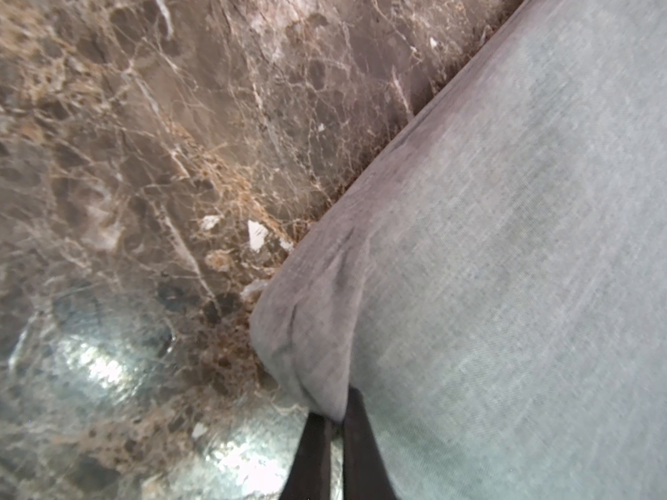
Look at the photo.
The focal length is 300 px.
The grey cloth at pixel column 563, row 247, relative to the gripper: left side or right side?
The answer is right.
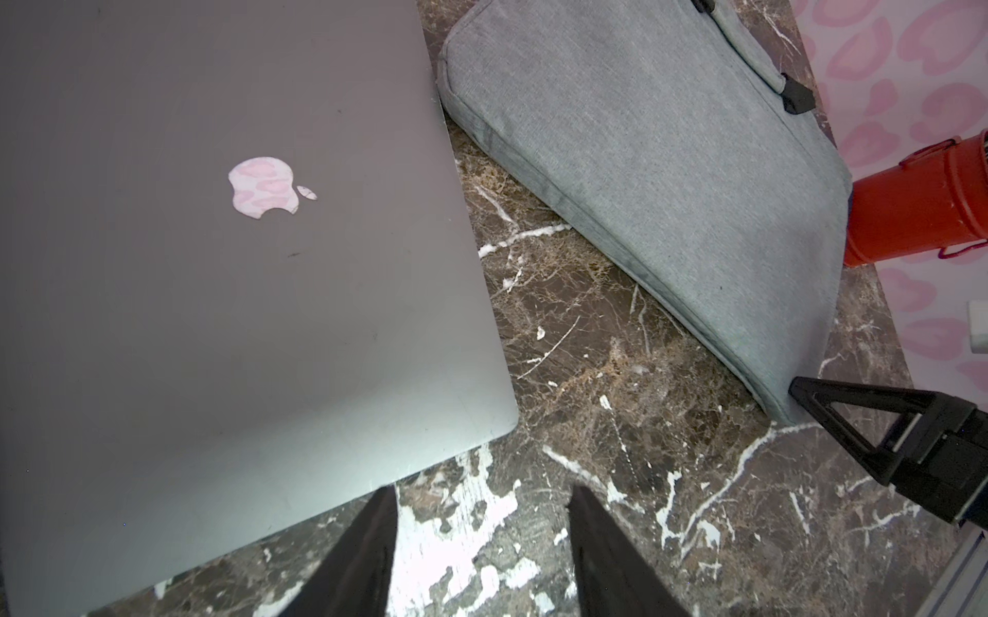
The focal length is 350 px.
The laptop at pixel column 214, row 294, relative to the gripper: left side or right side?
The answer is left.
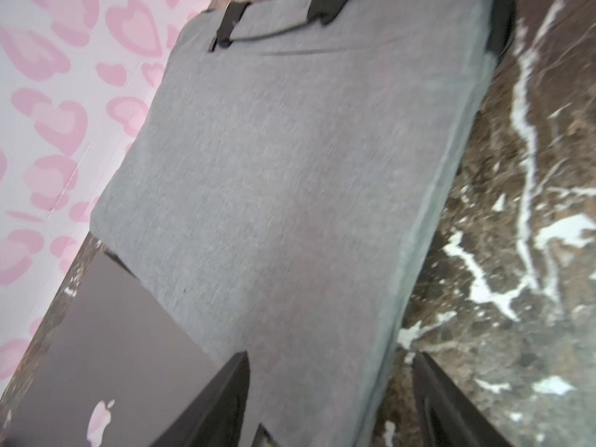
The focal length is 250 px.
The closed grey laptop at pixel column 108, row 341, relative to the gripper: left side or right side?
The answer is left.
